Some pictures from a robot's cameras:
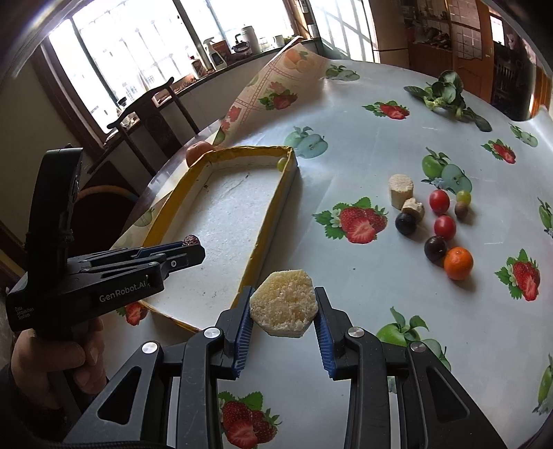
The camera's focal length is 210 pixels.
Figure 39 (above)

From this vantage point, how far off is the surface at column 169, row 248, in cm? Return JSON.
{"result_cm": 18.6}

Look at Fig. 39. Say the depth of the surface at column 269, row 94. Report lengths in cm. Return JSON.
{"result_cm": 43.5}

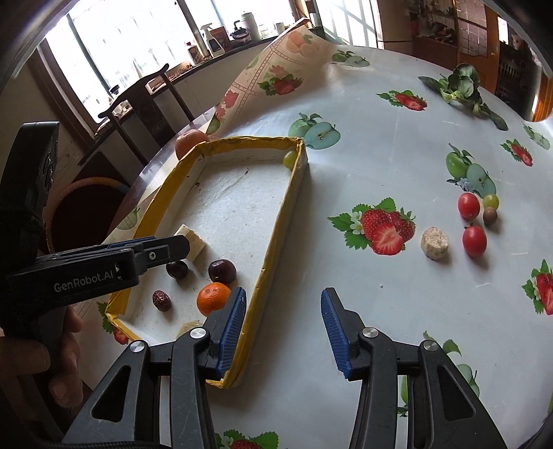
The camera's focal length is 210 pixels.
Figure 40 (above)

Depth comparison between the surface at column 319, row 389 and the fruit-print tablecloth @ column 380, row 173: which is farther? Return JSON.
{"result": "fruit-print tablecloth @ column 380, row 173"}

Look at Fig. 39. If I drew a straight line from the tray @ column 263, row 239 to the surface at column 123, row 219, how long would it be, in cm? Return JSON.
{"result_cm": 129.8}

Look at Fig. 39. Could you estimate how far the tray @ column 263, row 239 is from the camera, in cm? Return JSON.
{"result_cm": 23.7}

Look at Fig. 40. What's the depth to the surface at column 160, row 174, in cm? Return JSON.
{"result_cm": 46.4}

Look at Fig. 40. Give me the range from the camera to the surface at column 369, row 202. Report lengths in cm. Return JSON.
{"result_cm": 22.6}

